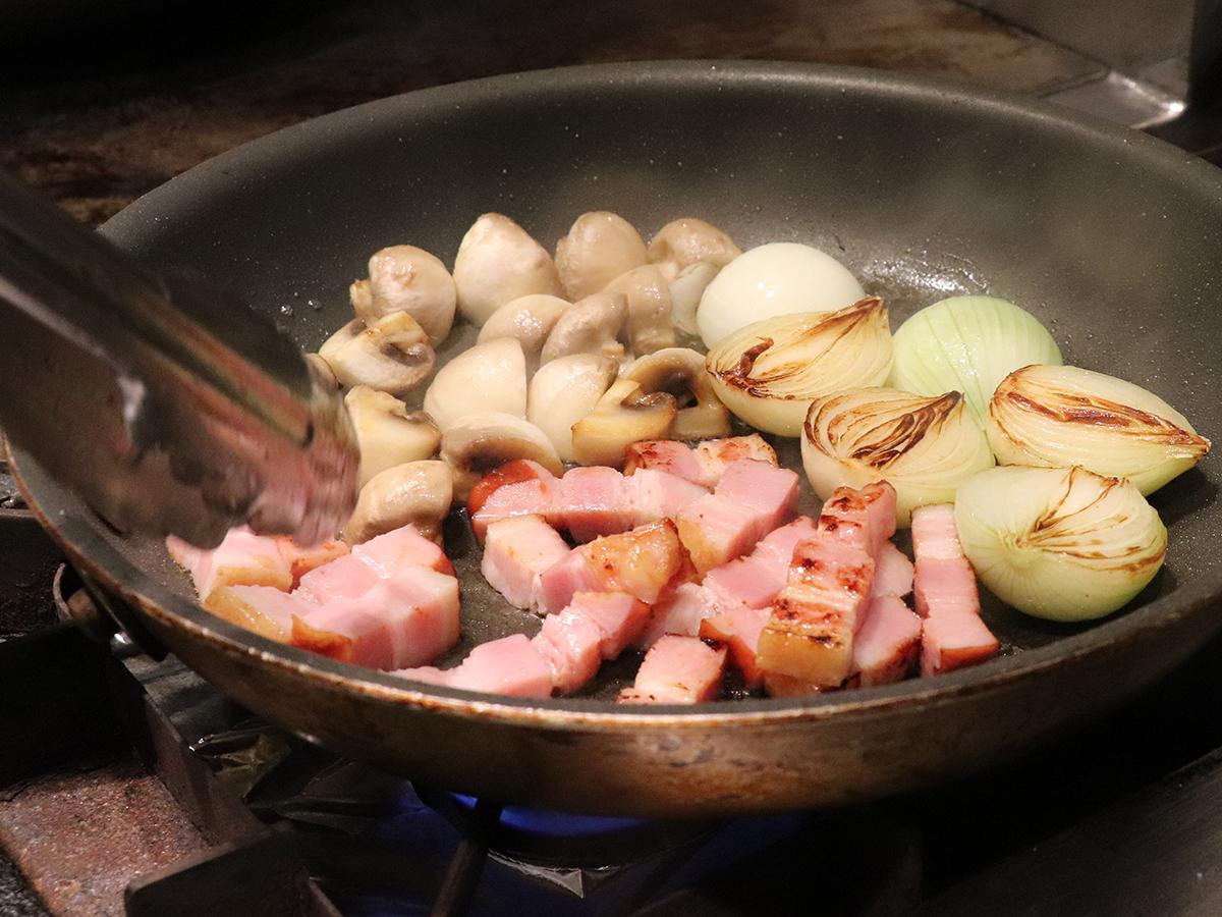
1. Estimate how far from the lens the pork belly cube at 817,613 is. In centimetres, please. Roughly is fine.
Depth: 39 cm.
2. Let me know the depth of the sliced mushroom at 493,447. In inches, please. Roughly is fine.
Roughly 18 in from the viewpoint.
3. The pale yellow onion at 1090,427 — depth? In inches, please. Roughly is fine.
That's 17 in.
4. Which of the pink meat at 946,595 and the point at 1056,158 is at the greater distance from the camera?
It's the point at 1056,158.
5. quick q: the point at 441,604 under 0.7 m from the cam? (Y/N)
Y
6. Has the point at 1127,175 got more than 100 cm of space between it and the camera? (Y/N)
N
